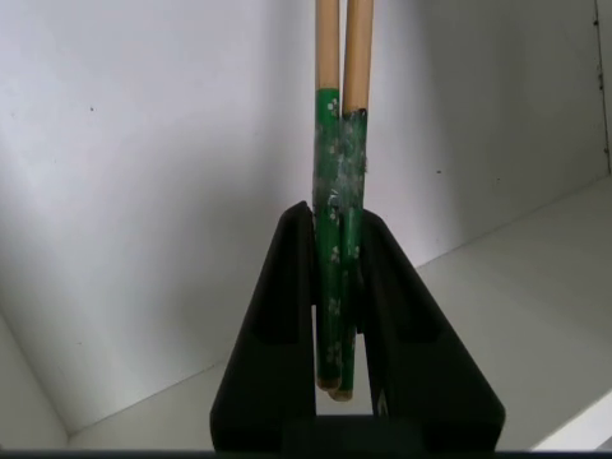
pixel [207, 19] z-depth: 20.8cm
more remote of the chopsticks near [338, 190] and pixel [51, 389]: pixel [51, 389]
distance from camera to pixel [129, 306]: 21.3cm
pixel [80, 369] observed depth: 20.9cm
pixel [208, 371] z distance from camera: 22.9cm
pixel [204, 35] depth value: 20.8cm
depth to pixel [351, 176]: 10.4cm
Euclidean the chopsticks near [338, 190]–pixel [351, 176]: 0.5cm
